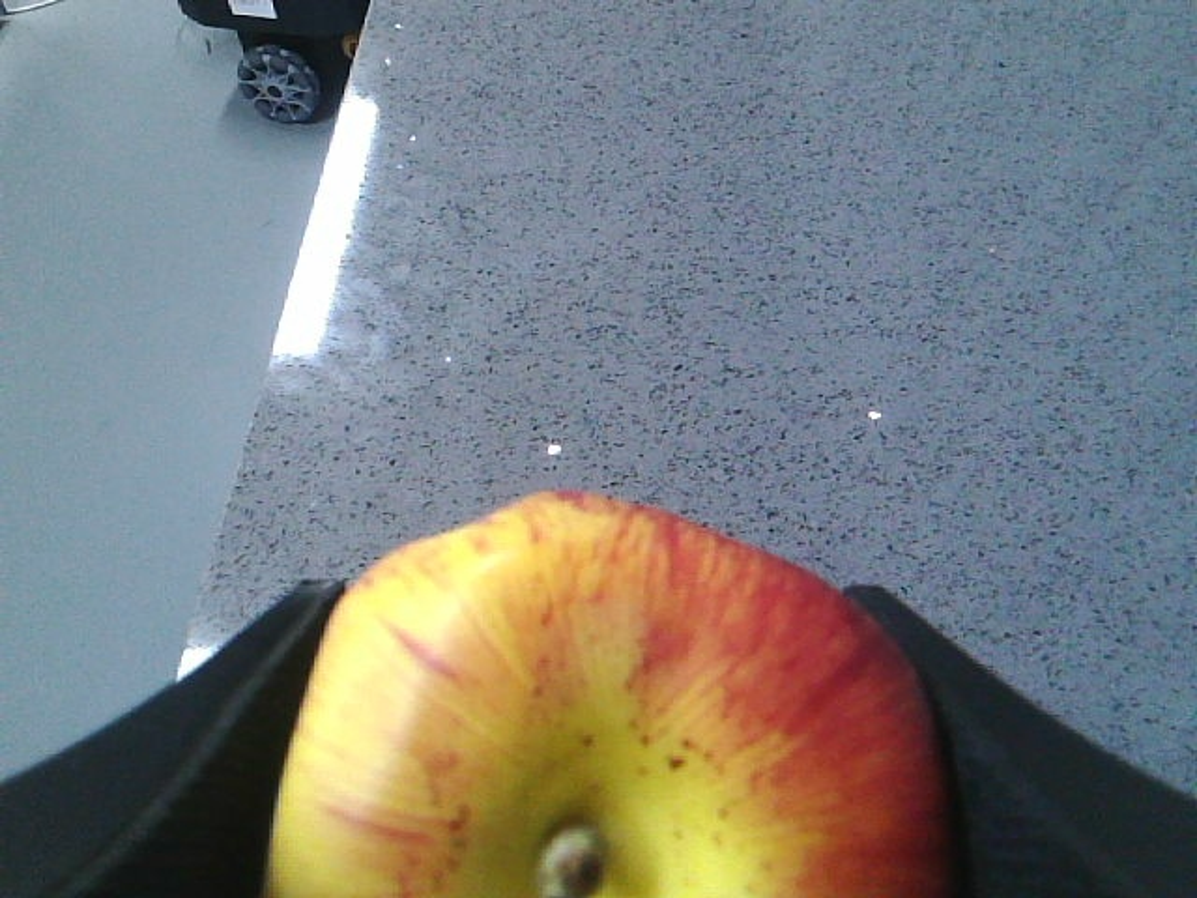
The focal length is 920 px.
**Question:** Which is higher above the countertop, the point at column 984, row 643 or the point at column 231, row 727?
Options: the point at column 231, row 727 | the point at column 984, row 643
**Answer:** the point at column 231, row 727

